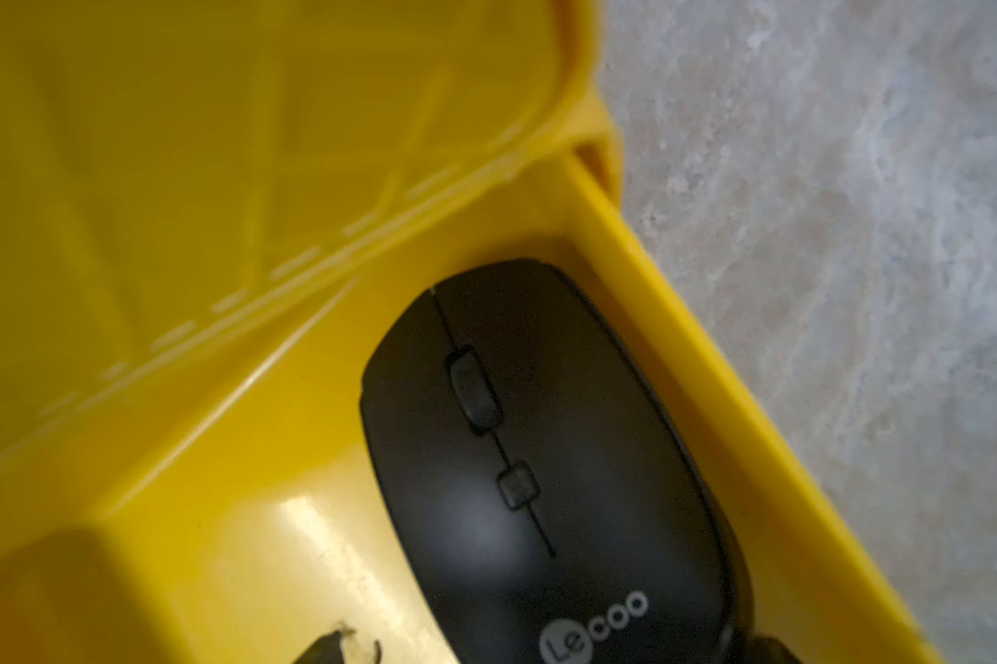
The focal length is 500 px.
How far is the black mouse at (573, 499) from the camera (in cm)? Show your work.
True span ≈ 5.8 cm
Edge pixels: (420, 585), (680, 440)
Apparent span = √((680 - 420)² + (585 - 440)²) = 298 px
Depth = focal length · true span / apparent span = 500 · 5.8 / 298 = 9.7 cm
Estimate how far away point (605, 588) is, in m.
0.093
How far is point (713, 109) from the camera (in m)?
0.117
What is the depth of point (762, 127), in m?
0.116
